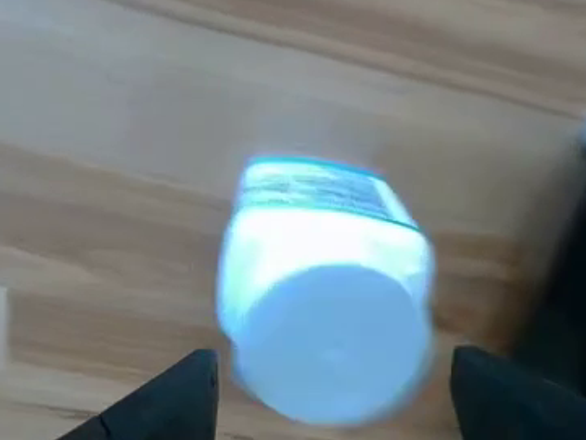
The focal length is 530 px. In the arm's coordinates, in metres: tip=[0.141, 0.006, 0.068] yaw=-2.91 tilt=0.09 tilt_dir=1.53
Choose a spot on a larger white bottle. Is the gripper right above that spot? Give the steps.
Larger white bottle: pixel (330, 312)
Going straight down, the gripper lands at: (342, 369)
Offset right in the picture ≈ -0.003 m
Offset up in the picture ≈ 0.014 m
Picture right, in the arm's axes = (cos(yaw), sin(yaw)) = (cos(-2.91), sin(-2.91)) = (-0.973, -0.230)
Picture up, in the arm's axes = (-sin(yaw), cos(yaw)) = (0.230, -0.973)
Move = offset right × picture right + offset up × picture up = -0.003 × (-0.973, -0.230) + 0.014 × (0.230, -0.973) = (0.006, -0.013) m
New position = tip + move = (0.141, 0.006) + (0.006, -0.013) = (0.147, -0.007) m
Length of the move = √(0.006² + (-0.013)²) = 0.014 m
Lined up (within 0.02 m)? 0.014 < 0.02, so yes
